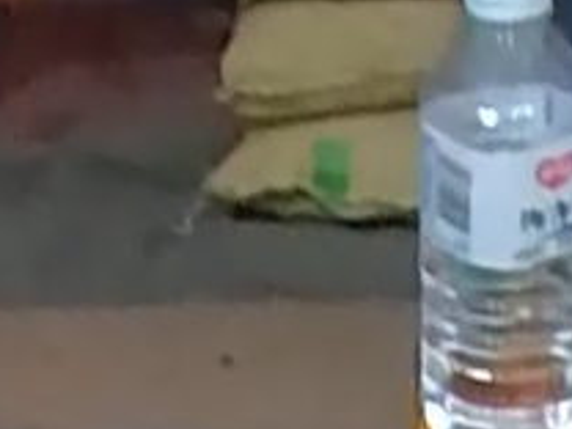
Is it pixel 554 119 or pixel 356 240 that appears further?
pixel 356 240

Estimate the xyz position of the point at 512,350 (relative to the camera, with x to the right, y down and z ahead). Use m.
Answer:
(0.092, 0.055, 0.655)

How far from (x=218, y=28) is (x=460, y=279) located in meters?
2.13

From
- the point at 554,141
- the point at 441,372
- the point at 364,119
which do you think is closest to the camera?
the point at 554,141

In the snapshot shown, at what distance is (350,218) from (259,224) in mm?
154

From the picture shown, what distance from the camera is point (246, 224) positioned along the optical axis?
7.490 feet

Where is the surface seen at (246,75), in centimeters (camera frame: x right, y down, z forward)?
(-5.5, -19.2, 220.6)

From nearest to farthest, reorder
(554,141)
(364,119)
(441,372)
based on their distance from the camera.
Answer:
(554,141), (441,372), (364,119)

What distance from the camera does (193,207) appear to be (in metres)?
2.27

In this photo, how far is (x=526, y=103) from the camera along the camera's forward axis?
639 millimetres

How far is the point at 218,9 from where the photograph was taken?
274.9 cm

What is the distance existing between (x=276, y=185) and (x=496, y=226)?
1.66 m

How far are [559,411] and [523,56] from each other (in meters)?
0.15

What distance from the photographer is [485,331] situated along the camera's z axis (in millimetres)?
654

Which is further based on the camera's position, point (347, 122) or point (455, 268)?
point (347, 122)

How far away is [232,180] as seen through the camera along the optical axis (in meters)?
2.33

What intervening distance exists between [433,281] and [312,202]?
5.148ft

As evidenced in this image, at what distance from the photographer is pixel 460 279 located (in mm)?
640

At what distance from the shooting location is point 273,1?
2193 millimetres

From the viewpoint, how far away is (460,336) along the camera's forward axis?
0.66m

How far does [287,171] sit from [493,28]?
1.63 meters

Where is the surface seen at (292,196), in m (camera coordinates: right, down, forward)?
(0.010, -0.025, 2.256)

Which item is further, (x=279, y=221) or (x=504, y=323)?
(x=279, y=221)
